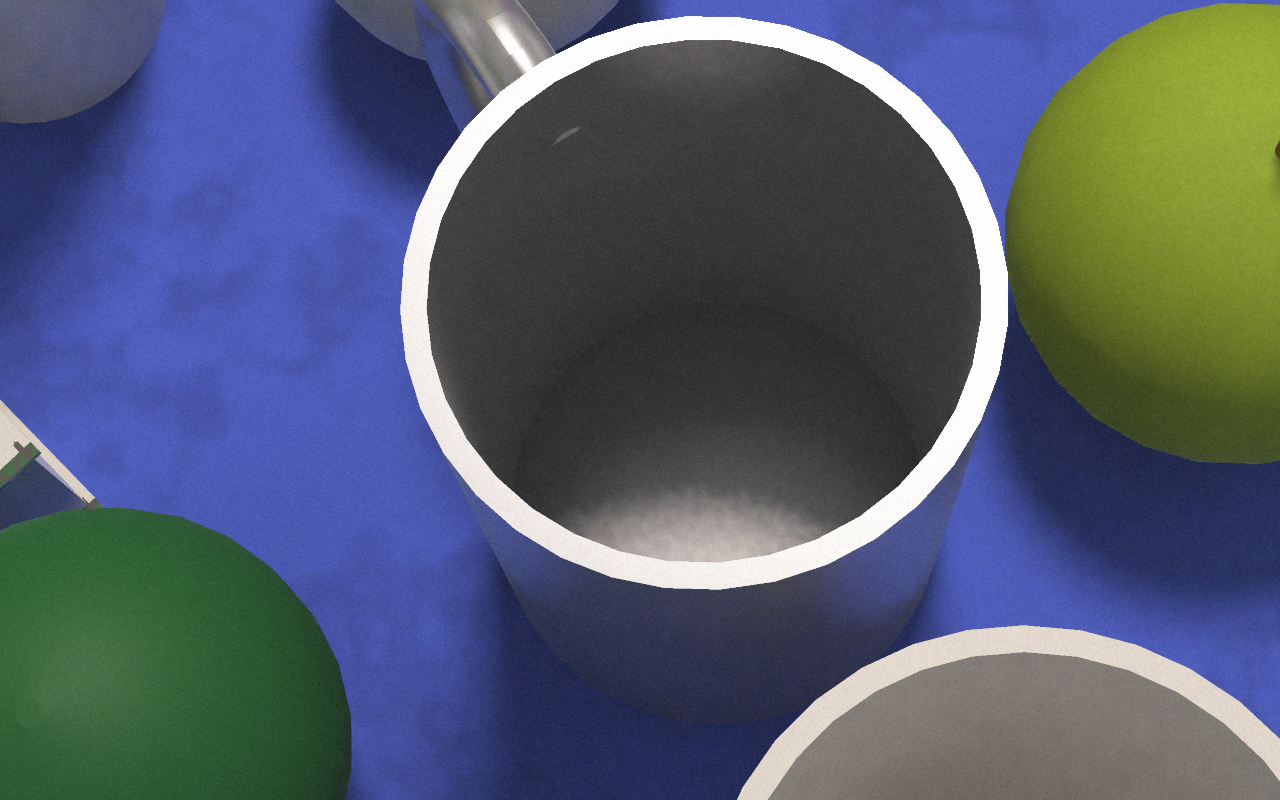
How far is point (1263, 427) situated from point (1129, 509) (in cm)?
4.1

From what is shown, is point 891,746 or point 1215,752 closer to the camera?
point 1215,752

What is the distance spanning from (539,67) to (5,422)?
0.107 meters

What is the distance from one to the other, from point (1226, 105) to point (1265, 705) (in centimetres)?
9.3

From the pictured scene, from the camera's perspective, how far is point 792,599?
254 mm

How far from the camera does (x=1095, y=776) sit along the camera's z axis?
282 millimetres

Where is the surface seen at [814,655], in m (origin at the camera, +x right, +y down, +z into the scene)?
(0.023, 0.034, 0.294)

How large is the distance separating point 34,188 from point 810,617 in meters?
0.167

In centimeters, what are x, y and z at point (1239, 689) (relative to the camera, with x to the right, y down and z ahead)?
(8.9, 4.3, 33.2)

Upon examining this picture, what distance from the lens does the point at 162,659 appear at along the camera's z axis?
27.8 centimetres

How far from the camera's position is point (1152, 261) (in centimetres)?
29.4

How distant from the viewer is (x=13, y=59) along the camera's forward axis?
347 millimetres

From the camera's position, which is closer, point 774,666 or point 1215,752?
point 1215,752

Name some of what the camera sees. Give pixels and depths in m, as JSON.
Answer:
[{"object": "mug", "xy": [700, 345], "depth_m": 0.348}]

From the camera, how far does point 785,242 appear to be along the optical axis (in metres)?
0.319

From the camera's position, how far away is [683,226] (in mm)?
318

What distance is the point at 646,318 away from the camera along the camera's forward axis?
0.350m

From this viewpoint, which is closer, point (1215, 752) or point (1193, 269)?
point (1215, 752)
